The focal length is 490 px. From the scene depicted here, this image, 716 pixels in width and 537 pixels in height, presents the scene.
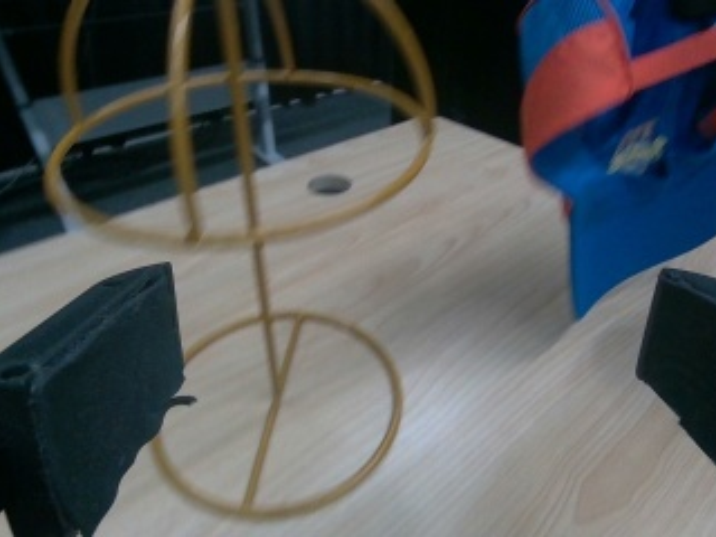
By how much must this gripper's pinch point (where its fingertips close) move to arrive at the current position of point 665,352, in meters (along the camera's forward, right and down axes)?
(-0.027, 0.044, 0.008)

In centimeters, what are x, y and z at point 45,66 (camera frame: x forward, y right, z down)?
(145.8, -93.4, -60.6)

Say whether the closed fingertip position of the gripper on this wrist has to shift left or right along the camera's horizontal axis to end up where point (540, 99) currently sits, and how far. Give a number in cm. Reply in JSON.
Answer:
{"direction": "right", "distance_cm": 8.0}

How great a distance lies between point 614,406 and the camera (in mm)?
311

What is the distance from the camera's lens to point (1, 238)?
1552mm

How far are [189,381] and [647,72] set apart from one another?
0.322 metres

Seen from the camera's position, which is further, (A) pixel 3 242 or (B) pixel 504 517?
(A) pixel 3 242

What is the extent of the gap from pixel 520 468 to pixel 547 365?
3.42 inches

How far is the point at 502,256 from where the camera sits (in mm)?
443

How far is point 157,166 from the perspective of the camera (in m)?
1.982

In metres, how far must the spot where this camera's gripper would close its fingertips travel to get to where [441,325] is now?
0.267

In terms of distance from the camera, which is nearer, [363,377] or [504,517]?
[504,517]

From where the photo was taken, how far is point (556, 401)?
0.314 meters

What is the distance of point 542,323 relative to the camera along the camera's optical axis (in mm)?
373

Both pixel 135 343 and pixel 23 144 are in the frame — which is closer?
pixel 135 343

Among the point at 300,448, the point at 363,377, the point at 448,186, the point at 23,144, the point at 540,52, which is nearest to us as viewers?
the point at 540,52

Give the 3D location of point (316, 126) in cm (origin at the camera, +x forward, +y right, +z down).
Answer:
(230.3, -19.4, -67.2)

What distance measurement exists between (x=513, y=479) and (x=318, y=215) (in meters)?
0.316

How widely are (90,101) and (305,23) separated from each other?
3.600 feet

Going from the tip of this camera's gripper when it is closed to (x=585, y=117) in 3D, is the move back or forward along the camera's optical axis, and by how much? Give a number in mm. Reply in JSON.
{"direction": "forward", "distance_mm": 113}

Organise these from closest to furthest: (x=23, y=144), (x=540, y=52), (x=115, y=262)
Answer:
(x=540, y=52) < (x=115, y=262) < (x=23, y=144)

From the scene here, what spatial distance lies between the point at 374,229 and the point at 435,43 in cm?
127.4

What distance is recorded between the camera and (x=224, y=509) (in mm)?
260

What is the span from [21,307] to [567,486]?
1.384 ft

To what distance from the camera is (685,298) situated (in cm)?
8.1

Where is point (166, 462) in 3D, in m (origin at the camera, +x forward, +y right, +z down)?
(0.282, -0.111, 0.113)

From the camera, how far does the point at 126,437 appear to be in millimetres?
73
